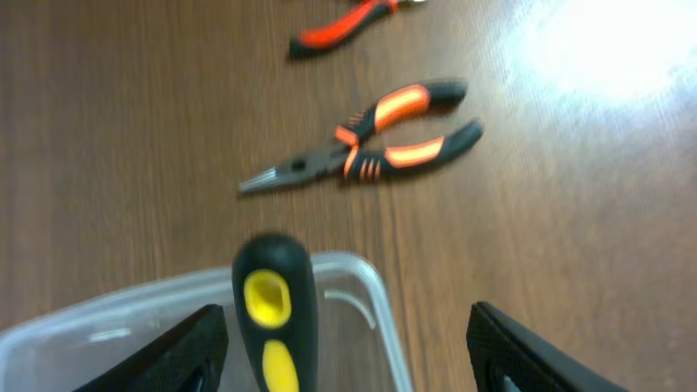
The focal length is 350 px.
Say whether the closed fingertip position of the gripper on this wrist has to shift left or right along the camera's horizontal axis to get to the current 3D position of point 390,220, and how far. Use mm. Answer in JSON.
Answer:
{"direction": "right", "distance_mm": 29}

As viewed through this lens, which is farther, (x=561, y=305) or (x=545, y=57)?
(x=545, y=57)

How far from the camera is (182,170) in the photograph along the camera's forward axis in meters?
0.273

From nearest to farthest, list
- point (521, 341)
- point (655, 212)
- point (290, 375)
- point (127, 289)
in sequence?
point (521, 341), point (290, 375), point (655, 212), point (127, 289)

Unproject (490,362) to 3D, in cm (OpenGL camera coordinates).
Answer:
(3.3, -3.9, -8.2)

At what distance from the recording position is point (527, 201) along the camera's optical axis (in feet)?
0.740

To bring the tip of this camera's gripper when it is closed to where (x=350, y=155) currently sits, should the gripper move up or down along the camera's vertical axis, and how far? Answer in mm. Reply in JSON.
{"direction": "up", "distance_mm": 61}

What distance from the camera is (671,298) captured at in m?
0.204

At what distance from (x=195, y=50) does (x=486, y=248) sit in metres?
0.270

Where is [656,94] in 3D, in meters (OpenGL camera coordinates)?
(0.194, 0.065, -0.222)

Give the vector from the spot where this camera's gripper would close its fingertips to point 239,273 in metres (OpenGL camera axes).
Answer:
(-0.037, 0.007, -0.028)

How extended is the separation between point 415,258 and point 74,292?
26.4 centimetres

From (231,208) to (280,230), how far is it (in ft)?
0.137

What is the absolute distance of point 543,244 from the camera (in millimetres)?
220

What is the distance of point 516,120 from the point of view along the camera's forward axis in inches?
9.22

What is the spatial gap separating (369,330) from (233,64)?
8.82 inches

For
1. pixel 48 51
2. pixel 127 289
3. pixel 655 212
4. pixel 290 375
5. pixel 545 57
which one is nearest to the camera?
pixel 290 375

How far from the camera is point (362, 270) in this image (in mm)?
237

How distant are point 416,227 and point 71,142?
0.294 metres

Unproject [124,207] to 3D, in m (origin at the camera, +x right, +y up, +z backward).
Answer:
(-0.177, -0.008, -0.277)

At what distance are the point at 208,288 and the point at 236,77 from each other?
6.35 inches

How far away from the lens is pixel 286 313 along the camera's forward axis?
0.122 meters

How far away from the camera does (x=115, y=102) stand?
11.57 inches

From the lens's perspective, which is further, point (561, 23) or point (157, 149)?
point (157, 149)

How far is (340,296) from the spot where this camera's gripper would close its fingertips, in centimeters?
14.5

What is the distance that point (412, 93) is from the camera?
0.762ft
